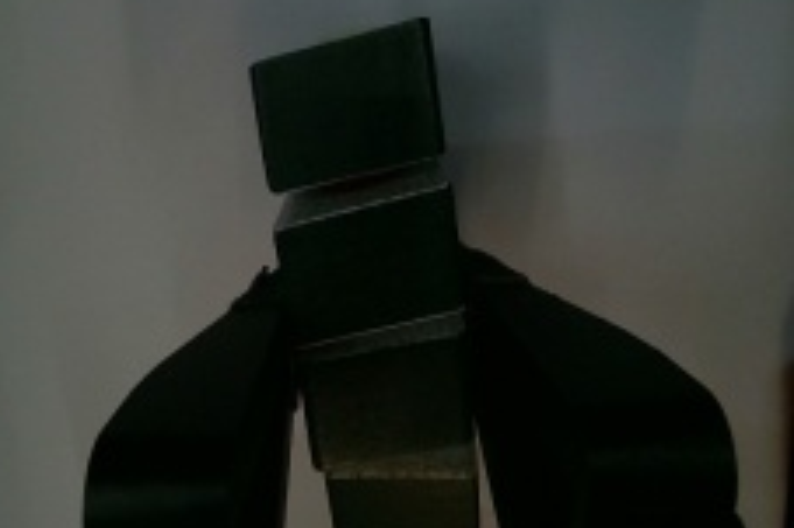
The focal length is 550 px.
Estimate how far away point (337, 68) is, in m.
0.103
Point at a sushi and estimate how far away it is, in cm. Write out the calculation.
Location: (355, 120)
Edges: (261, 126), (435, 86)
Apparent size = √((435 - 261)² + (126 - 86)²) = 179 px
True size ≈ 3.3 cm
Distance = focal length · true size / apparent size = 550 · 3.3 / 179 = 10.1 cm
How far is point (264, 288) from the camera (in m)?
0.121
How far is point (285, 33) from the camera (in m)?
0.149
